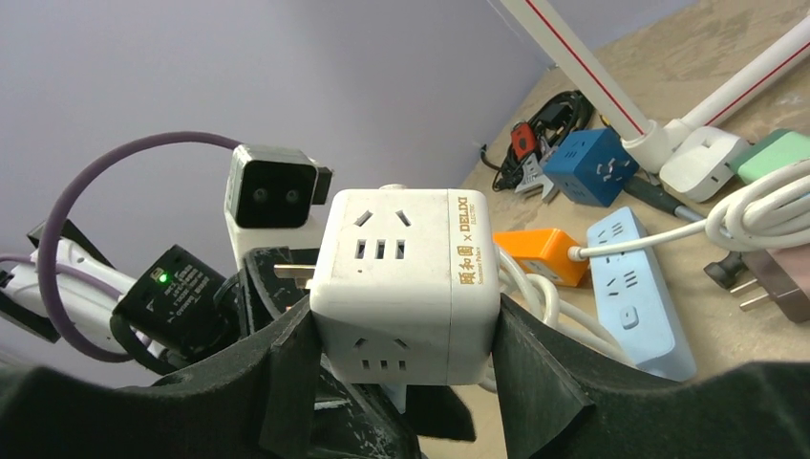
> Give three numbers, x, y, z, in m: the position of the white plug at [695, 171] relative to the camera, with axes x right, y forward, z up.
(0.226, 0.328, 0.051)
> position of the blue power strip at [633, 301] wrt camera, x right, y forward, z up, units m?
(0.156, 0.291, -0.047)
